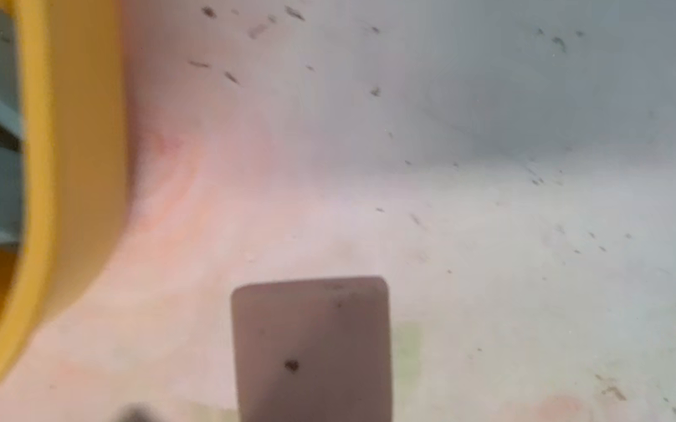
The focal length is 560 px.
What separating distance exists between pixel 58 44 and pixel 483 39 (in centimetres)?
11.6

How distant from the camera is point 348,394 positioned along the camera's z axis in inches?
3.50

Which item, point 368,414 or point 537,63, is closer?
point 368,414

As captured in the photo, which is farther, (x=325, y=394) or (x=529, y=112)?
(x=529, y=112)

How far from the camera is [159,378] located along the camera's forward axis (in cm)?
18.1

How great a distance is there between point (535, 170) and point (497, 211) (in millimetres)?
16

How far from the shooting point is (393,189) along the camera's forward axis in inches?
6.73

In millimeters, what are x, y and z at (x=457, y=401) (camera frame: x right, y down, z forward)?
(35, 51, 177)

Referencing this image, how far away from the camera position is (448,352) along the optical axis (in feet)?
0.575

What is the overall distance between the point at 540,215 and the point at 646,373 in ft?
0.168

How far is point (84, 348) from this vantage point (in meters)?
0.182

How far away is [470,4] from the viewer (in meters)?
0.164

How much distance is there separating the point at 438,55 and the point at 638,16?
0.057 m

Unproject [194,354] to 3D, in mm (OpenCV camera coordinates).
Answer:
(-45, 41, 180)

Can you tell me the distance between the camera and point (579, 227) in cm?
17.0

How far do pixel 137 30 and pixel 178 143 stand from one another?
0.036 meters

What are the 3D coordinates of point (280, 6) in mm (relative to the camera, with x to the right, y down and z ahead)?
(-17, -59, 167)

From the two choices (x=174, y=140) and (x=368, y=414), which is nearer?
(x=368, y=414)

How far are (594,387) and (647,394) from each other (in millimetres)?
15

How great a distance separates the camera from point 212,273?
17.7cm

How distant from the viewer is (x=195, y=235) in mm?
176
